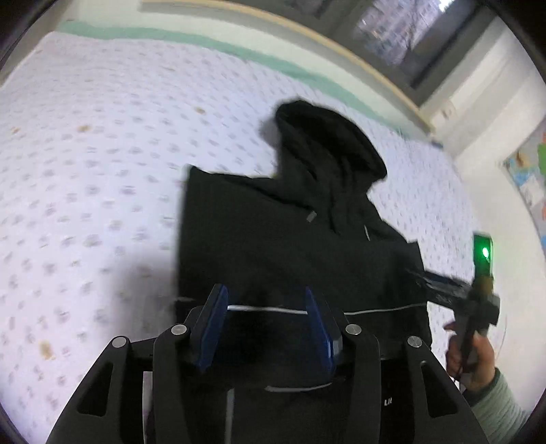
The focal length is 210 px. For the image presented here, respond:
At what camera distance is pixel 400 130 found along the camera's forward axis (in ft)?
2.248

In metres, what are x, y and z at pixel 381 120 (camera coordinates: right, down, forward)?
(0.432, -0.434, 0.649)

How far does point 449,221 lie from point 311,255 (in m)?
0.617

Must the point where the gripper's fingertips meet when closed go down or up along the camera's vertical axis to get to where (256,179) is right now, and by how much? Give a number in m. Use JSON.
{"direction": "up", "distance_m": 0.101}

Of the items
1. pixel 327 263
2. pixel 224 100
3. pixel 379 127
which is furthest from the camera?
pixel 379 127

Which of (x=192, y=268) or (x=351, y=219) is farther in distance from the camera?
(x=351, y=219)

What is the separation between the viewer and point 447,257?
476mm

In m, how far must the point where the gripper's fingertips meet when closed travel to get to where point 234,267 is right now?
0.091

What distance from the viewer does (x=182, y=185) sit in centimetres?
25.7

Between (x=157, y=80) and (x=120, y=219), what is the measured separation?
1.111ft

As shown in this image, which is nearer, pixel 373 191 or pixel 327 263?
pixel 327 263

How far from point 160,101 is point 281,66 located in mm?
436

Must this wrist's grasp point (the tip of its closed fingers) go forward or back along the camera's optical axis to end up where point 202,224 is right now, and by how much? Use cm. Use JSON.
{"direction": "forward", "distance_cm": 9.0}

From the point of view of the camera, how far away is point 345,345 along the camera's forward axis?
0.240ft

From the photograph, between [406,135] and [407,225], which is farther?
[406,135]

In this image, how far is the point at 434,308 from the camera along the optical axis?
37.2 centimetres

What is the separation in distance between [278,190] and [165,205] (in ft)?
0.470

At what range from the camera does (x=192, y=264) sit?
20.6 centimetres

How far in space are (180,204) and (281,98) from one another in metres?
0.411

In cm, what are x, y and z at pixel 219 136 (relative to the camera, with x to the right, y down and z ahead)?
(-8.5, -16.2, 32.4)

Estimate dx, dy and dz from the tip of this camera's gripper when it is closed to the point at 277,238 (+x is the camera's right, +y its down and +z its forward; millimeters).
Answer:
(9, -28, 115)

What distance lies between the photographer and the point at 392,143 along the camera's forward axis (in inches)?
24.80

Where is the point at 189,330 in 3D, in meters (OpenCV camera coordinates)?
(-0.033, 0.040, 0.075)

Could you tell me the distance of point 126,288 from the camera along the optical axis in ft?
0.570

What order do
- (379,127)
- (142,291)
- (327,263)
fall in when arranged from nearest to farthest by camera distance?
(142,291), (327,263), (379,127)

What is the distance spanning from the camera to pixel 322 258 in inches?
10.32

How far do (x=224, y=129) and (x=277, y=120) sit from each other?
0.316 feet
